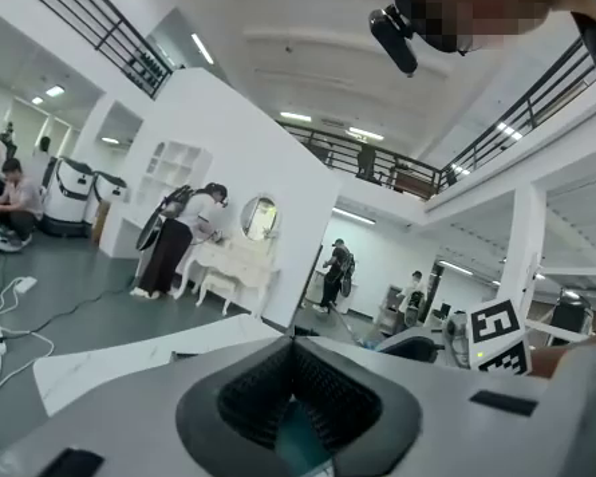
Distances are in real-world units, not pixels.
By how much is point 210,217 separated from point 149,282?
96.4cm

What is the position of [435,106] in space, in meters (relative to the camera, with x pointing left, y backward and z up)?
(-3.750, -4.285, 3.553)

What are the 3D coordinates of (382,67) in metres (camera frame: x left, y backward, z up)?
(-2.219, -4.099, 4.425)

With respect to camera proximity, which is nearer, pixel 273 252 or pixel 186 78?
pixel 273 252

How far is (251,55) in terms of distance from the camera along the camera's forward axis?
4894mm

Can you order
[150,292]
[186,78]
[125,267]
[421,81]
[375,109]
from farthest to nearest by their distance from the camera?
[375,109] > [421,81] > [186,78] > [125,267] > [150,292]

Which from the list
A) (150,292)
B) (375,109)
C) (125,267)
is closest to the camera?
(150,292)

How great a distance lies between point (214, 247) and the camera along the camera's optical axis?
209.7 cm

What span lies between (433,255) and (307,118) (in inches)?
246.61

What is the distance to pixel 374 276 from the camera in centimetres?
471.5

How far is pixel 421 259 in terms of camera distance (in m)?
4.599

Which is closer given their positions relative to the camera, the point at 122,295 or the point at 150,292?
the point at 122,295

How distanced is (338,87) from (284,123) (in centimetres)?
253.4

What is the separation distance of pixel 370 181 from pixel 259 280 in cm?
332.0

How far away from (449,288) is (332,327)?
501.1cm

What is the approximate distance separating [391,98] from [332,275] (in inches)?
208.48

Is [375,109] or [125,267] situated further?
[375,109]

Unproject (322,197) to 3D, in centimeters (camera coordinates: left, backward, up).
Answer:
(-30.4, -249.7, 51.4)

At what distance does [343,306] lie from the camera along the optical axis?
178.63 inches

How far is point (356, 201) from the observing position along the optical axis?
3.917 metres

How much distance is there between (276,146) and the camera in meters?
2.618

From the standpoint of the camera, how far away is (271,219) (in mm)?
2498

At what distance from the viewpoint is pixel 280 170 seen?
2580 millimetres
